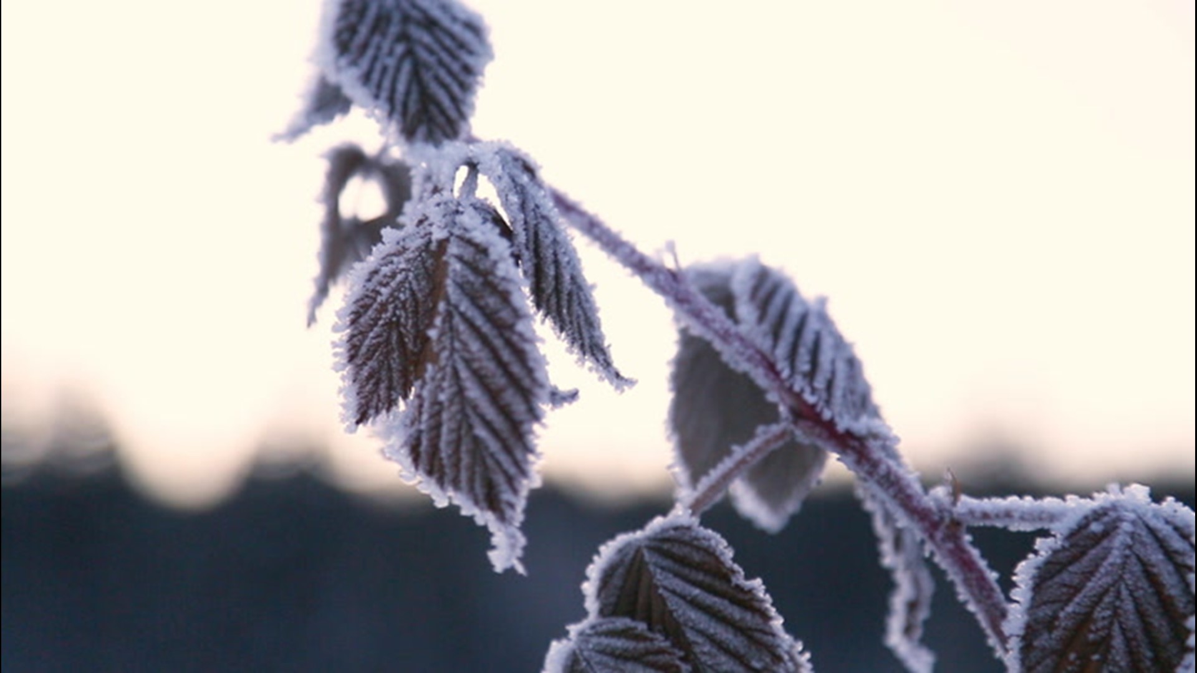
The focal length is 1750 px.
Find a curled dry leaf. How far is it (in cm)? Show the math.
Location: (614, 649)
Opposite edges: (550, 648), (680, 653)
Span in the image = √((680 − 550)² + (653 − 648)²) = 130 px
Physical span ≈ 2.1 cm
Depth = focal length × physical span / span in the image = 1750 × 2.1 / 130 = 28.3 cm
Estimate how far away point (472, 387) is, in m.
0.243
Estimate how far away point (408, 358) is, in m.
0.250
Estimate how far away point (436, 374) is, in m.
0.246
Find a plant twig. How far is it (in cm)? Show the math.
Location: (815, 427)
Opposite edges: (553, 193), (1005, 606)
Span in the image = √((1005 − 553)² + (606 − 193)²) = 612 px
Physical span ≈ 10.6 cm
Depth = focal length × physical span / span in the image = 1750 × 10.6 / 612 = 30.3 cm
